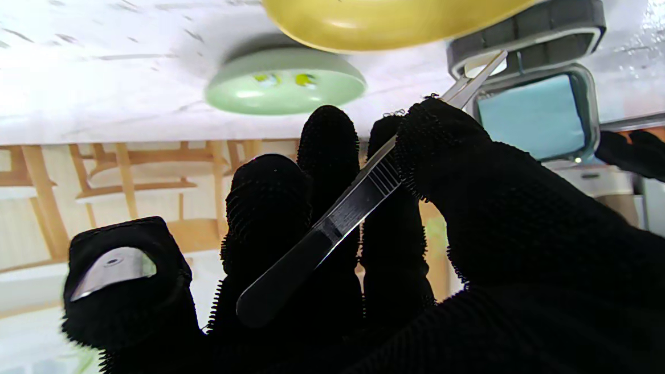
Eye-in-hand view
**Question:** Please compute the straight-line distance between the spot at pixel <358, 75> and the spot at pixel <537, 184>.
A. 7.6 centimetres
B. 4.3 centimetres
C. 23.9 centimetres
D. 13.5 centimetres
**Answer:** D. 13.5 centimetres

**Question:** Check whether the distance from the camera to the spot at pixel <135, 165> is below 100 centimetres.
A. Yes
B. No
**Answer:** A. Yes

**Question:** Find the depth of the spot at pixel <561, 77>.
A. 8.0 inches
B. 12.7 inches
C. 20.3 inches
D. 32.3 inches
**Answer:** A. 8.0 inches

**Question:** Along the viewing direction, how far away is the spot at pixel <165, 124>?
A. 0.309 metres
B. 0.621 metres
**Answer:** A. 0.309 metres

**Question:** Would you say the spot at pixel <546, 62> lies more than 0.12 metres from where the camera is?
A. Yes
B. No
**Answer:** A. Yes

